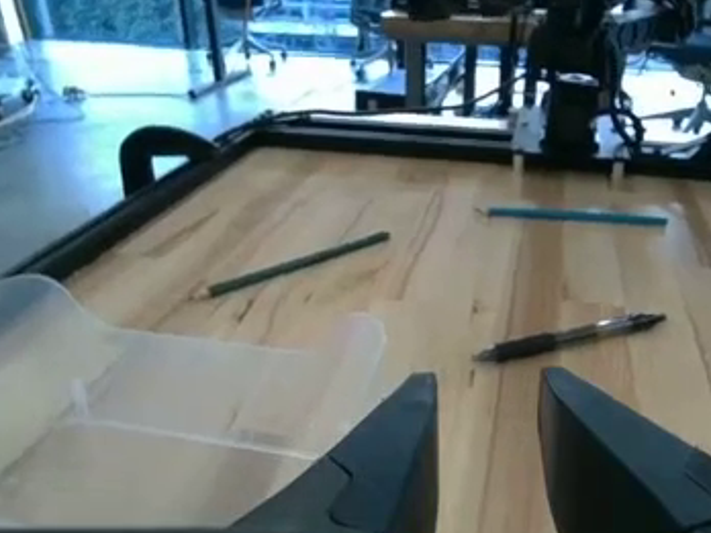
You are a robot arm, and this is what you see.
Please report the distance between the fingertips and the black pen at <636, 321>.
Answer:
Close to 35.7cm.
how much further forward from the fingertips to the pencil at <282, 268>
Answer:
That'd be 38.0cm.
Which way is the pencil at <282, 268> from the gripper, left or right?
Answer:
I'm going with left.
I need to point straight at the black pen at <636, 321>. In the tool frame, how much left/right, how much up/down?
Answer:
Shift 13.1cm right and 11.8cm down.
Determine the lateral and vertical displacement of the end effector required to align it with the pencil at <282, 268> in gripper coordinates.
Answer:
Move the gripper 11.8cm left and 10.5cm down.
